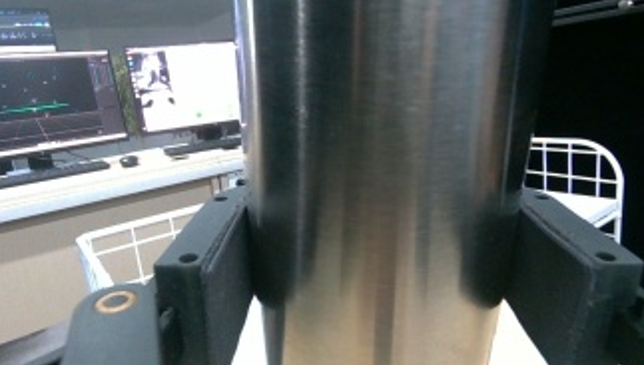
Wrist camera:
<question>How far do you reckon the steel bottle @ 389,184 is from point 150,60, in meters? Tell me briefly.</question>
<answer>Estimated: 1.822 m.</answer>
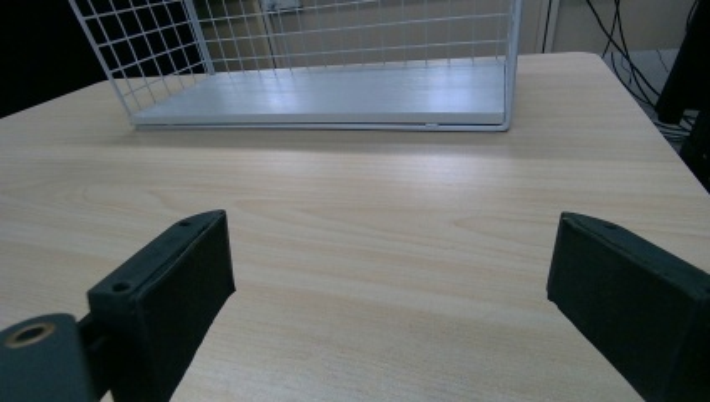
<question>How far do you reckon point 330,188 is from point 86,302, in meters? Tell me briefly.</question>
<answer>Estimated: 0.156 m.</answer>
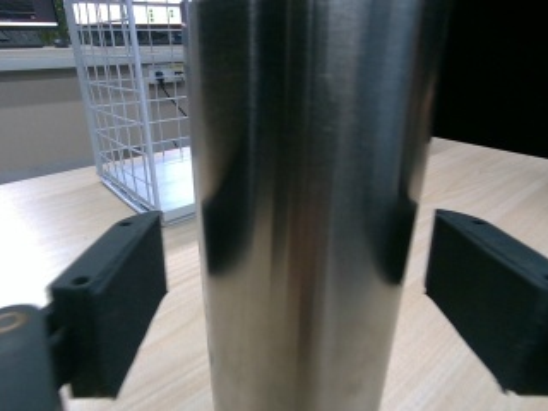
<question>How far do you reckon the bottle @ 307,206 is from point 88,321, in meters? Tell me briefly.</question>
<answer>Estimated: 0.043 m.</answer>
